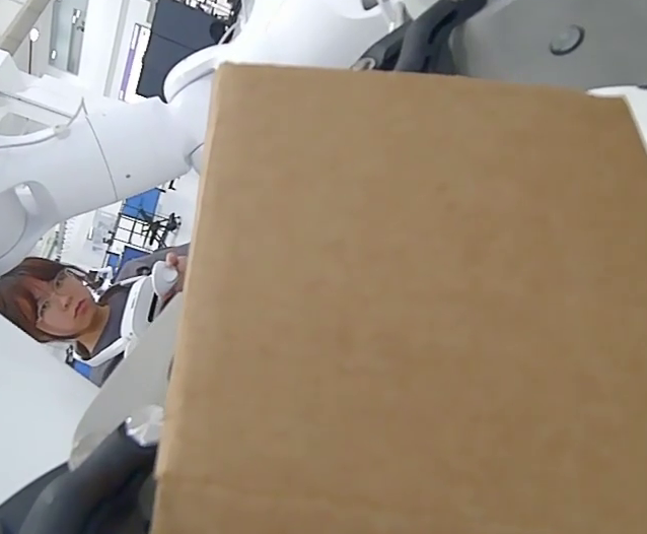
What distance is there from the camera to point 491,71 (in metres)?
0.145

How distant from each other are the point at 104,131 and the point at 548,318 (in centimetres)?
43.1

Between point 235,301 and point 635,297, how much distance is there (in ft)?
0.187

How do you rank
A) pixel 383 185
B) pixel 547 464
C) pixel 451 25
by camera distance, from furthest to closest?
pixel 451 25 > pixel 383 185 > pixel 547 464

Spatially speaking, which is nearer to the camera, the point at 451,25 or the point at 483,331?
the point at 483,331

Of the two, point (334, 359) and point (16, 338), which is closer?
point (334, 359)

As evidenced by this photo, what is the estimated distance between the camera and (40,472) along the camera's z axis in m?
0.287

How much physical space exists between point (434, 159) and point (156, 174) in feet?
1.307

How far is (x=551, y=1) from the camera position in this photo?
0.133 metres

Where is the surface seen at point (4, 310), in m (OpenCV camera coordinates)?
(-0.671, 0.087, 0.902)

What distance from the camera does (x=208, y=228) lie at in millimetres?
70

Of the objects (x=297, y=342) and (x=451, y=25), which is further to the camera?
(x=451, y=25)

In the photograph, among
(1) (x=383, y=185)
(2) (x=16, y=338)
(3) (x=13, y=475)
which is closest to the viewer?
(1) (x=383, y=185)

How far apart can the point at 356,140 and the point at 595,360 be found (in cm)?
4.8

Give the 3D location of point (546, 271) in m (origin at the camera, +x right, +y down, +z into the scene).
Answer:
(0.032, 0.001, 0.076)

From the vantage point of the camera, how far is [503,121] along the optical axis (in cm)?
9.3

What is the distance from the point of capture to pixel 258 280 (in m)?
0.066

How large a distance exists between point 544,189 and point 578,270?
0.016 meters

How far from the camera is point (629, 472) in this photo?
6.1 centimetres

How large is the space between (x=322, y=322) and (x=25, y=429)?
12.58 inches

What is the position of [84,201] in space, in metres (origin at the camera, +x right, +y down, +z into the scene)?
(-0.224, -0.063, 0.421)

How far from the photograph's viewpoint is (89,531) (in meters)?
0.059

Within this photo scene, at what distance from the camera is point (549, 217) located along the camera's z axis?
82 mm
